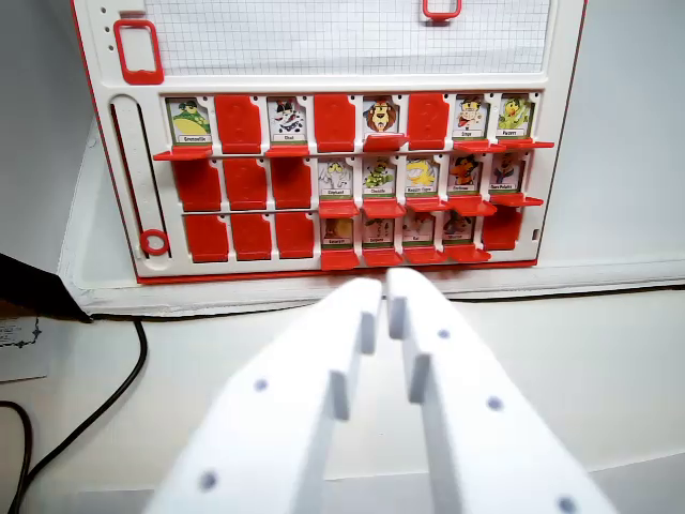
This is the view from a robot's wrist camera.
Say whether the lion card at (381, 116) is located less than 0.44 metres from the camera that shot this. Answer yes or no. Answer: Yes.
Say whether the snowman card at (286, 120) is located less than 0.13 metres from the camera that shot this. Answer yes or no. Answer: No.
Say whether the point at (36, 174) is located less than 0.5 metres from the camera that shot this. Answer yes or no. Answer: Yes.
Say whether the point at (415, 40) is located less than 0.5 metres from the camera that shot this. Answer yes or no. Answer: Yes.
